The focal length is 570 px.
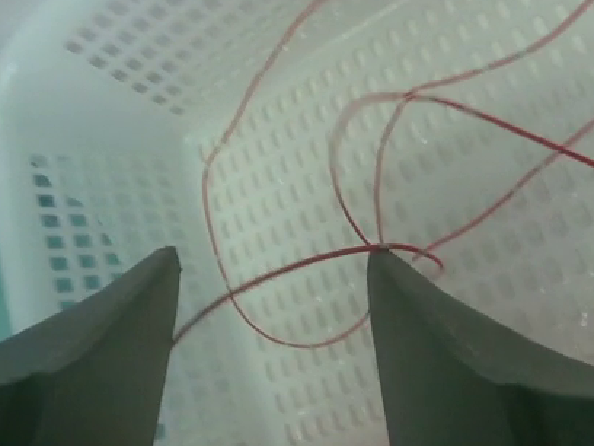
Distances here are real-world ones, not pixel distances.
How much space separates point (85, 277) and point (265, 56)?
0.14m

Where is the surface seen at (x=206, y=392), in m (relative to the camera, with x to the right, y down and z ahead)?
(-0.044, 0.082, 0.277)

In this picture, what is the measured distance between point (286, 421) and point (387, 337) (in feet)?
0.58

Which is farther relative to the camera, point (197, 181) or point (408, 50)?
point (197, 181)

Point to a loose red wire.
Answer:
(564,146)

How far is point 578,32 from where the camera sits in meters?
0.23

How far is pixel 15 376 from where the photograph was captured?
0.07m

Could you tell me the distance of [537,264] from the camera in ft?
0.77

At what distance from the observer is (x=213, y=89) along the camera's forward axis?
1.007ft

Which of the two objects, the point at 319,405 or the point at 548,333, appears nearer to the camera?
the point at 548,333

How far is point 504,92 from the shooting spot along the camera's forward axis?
0.810ft

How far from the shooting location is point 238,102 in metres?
0.31

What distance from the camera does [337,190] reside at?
281 millimetres

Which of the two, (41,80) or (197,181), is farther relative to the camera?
(197,181)

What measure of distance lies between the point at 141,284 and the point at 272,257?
0.18 m

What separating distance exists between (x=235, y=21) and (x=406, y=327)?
8.21 inches

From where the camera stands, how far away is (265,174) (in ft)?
0.99

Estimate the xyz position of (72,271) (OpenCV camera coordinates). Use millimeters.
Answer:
(-103, 22, 257)
